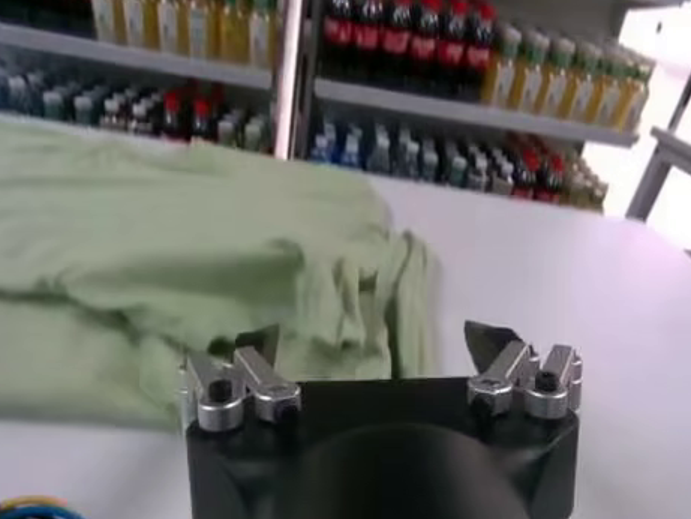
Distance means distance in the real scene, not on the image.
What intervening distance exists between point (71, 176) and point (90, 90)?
1.163m

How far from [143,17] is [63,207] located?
1.028 m

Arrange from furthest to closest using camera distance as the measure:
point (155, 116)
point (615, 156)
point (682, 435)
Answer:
point (615, 156), point (155, 116), point (682, 435)

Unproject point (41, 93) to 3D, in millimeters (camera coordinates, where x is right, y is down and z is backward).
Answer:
(-776, -424, -1332)

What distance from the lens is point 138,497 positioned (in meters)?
0.208

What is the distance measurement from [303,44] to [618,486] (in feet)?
3.703

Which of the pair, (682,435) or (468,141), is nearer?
(682,435)

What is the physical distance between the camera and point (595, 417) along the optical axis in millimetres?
278

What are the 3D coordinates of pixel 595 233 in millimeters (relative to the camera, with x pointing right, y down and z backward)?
(263, -28, -502)

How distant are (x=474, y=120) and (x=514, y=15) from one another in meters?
0.464

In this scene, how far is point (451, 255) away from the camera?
41.8 cm

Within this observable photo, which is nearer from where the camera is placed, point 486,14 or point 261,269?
point 261,269

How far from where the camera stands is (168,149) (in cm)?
52.0

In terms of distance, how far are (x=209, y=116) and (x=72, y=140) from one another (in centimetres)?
88.1

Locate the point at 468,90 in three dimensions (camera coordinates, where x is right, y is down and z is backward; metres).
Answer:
(0.326, -0.445, -1.291)

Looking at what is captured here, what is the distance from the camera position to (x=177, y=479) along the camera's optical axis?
8.52 inches

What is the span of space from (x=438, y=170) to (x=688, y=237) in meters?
1.447

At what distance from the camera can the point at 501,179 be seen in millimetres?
1357

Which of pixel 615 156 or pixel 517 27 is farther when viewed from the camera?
pixel 615 156

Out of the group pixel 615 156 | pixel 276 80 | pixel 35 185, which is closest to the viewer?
pixel 35 185

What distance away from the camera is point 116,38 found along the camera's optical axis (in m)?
1.246

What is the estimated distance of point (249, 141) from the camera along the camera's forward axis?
4.382 feet

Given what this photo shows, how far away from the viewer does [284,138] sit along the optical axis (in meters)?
1.222
